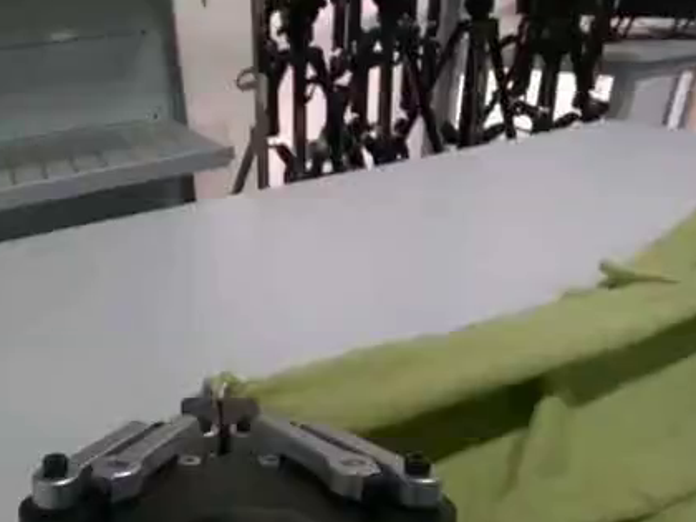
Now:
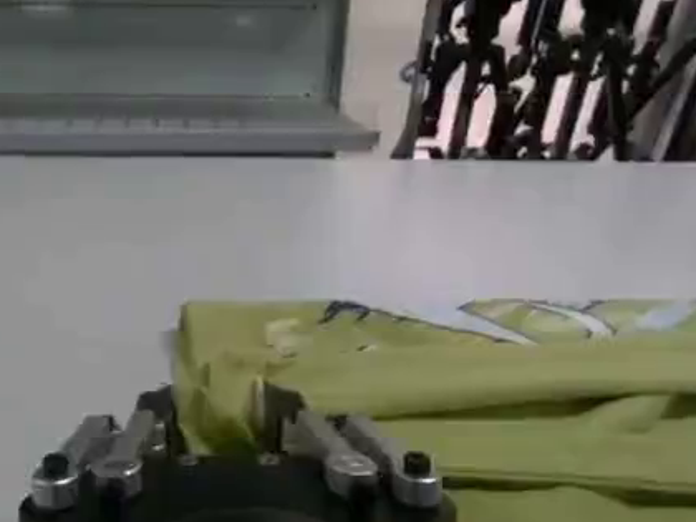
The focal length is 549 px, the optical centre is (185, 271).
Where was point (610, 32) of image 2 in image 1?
[400, 23]
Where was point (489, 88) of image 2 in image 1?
[318, 89]
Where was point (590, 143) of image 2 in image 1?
[404, 117]
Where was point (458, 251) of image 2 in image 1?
[355, 291]
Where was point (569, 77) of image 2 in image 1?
[378, 67]
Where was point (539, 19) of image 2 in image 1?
[346, 23]
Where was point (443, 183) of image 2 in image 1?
[315, 210]
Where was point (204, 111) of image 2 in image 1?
[58, 153]
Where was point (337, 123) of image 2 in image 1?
[191, 143]
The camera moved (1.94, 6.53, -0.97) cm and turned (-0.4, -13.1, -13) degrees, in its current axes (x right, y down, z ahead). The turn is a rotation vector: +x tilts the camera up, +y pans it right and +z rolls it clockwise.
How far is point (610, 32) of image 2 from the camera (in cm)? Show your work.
In image 1: (400, 23)
Lens distortion: small
Corrected for the turn = (400, 23) rotated by (0.4, 13.1, 13) degrees = (624, 61)
Parallax in y = 61 - 32 = 29 px
Pixels from centre = 61 - 271 = -210 px
Depth = (focal length × move down - pixels from centre × move ahead) / parallax = (549 × 6.53 - (-210) × (-0.97)) / 29 = (3584.97 - 203.7) / 29 = 3381.27 / 29 = 116.6 cm
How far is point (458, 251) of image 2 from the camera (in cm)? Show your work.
In image 1: (355, 291)
Lens distortion: small
Corrected for the turn = (355, 291) rotated by (0.4, 13.1, 13) degrees = (495, 346)
Parallax in y = 346 - 251 = 95 px
Pixels from centre = 346 - 271 = 75 px
Depth = (focal length × move down - pixels from centre × move ahead) / parallax = (549 × 6.53 - 75 × (-0.97)) / 95 = (3584.97 - (-72.75)) / 95 = 3657.72 / 95 = 38.5 cm
